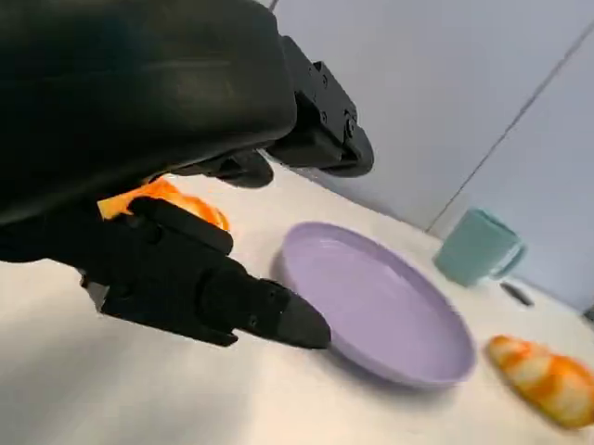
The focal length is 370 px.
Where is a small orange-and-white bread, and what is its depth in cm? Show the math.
Pixel: (551, 380)
Endpoints: (527, 400), (561, 356)
Size in pixels = √((561 - 527)² + (400 - 356)²) = 56 px
Physical size ≈ 5.1 cm
Distance = focal length × physical size / size in pixels = 370 × 5.1 / 56 = 33.7 cm
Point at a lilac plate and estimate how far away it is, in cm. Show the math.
Pixel: (394, 324)
Endpoints: (286, 239), (463, 378)
Size in pixels = √((463 - 286)² + (378 - 239)²) = 225 px
Physical size ≈ 18.2 cm
Distance = focal length × physical size / size in pixels = 370 × 18.2 / 225 = 29.9 cm
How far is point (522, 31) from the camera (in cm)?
44.2
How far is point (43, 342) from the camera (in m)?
0.176
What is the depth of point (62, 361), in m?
0.173
